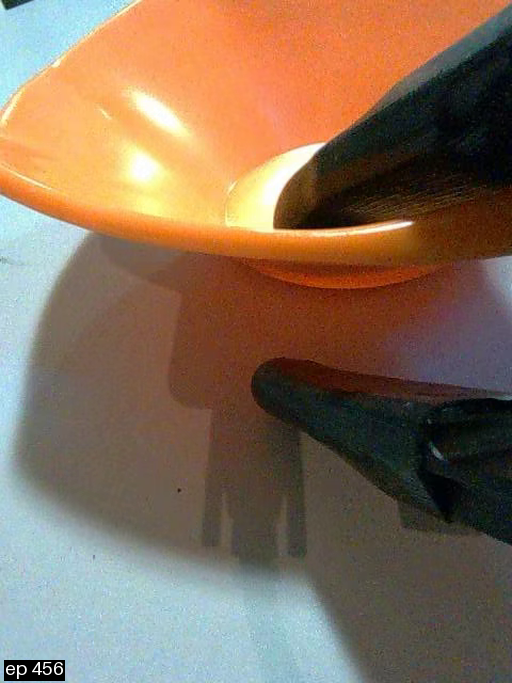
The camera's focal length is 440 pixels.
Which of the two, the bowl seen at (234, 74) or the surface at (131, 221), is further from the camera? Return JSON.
{"value": "bowl seen at (234, 74)"}
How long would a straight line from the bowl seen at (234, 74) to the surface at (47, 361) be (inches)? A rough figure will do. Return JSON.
{"value_in": 5}
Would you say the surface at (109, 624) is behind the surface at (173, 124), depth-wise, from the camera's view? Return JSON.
{"value": false}
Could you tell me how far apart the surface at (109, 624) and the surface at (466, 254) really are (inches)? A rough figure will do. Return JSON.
{"value_in": 4}
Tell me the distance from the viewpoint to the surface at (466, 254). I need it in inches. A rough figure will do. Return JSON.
{"value_in": 3}
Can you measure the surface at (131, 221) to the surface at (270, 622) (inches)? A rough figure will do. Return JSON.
{"value_in": 3}
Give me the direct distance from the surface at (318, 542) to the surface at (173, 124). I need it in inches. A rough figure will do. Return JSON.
{"value_in": 6}
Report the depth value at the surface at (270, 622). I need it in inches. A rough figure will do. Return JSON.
{"value_in": 3}
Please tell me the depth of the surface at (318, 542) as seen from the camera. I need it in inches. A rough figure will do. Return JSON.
{"value_in": 3}
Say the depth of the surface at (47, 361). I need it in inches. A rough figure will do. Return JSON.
{"value_in": 5}
